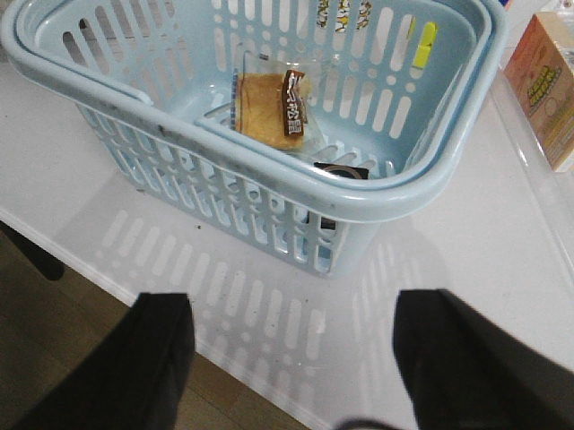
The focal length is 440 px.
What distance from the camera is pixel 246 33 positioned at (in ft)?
1.492

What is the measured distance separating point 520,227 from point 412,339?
396mm

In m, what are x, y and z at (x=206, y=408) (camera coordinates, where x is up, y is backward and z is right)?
(-0.491, -1.067, -0.186)

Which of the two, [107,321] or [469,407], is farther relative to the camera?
[107,321]

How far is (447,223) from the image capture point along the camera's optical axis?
43.6 cm

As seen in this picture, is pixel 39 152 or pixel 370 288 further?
pixel 39 152

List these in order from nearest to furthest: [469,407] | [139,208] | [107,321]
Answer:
[469,407] → [139,208] → [107,321]

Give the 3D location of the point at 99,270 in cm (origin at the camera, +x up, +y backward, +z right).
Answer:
(-6.0, -40.5, -16.9)

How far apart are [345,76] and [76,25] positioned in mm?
238

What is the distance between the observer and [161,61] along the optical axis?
1.470ft

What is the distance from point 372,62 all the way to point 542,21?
213mm

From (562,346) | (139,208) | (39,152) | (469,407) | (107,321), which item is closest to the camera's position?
(469,407)

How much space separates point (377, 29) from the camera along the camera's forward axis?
15.22 inches

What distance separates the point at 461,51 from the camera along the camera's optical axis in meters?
0.336

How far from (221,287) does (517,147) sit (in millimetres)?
353

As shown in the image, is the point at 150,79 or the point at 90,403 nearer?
the point at 90,403

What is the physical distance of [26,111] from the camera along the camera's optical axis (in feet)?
1.666

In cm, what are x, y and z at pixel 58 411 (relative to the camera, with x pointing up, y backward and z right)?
(-3.4, -7.2, -3.7)

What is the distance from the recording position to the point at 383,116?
0.454 metres

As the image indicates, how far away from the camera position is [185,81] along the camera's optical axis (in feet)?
1.616

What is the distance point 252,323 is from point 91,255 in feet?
0.541

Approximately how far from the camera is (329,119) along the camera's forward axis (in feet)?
1.581

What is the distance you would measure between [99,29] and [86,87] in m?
0.123
